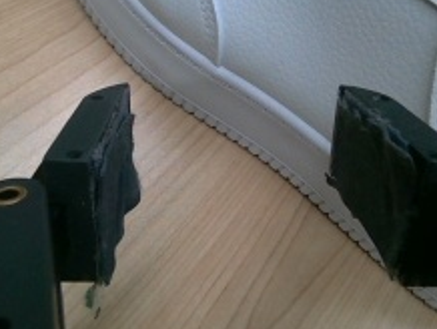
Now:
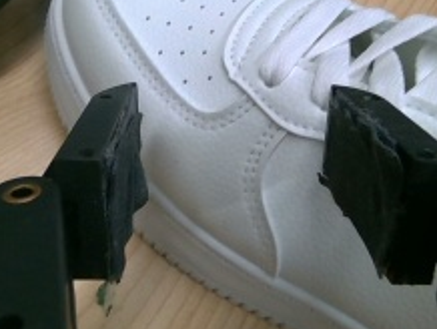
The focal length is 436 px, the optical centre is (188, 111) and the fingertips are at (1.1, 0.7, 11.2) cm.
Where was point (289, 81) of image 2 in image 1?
out of view
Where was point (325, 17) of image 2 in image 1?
out of view
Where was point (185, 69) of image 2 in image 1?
out of view
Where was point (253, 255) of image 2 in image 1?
[199, 40]
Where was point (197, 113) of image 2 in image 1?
out of view
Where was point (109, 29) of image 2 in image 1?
out of view
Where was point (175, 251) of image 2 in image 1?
[139, 52]
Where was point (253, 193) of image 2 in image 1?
out of view
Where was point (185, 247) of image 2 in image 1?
[146, 45]
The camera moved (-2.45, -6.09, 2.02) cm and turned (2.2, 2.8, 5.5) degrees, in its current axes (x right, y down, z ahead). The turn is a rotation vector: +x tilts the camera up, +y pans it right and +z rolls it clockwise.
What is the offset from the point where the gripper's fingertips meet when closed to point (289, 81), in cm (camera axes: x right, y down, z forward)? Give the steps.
Match in image 1: out of view, so can't triangulate
Depth ≈ 12.1 cm
Right of the camera = (x - centre x) × depth / focal length = (289 - 188) × 12.1 / 436 = 2.8 cm
Down from the camera = (y - centre y) × depth / focal length = (81 - 111) × 12.1 / 436 = -0.8 cm
From the fingertips = (right, down, depth) - fingertips = (2.8, -0.8, 12.1) - (1.1, 0.7, 11.2) = (1.7, -1.5, 0.9) cm
Would the fingertips close on that exact spot? maybe
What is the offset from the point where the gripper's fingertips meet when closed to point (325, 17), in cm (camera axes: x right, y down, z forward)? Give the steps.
Match in image 1: out of view, so can't triangulate
Depth ≈ 13.2 cm
Right of the camera = (x - centre x) × depth / focal length = (325 - 188) × 13.2 / 436 = 4.1 cm
Down from the camera = (y - centre y) × depth / focal length = (17 - 111) × 13.2 / 436 = -2.8 cm
From the fingertips = (right, down, depth) - fingertips = (4.1, -2.8, 13.2) - (1.1, 0.7, 11.2) = (3.0, -3.5, 2.0) cm
Would the fingertips close on that exact spot? no
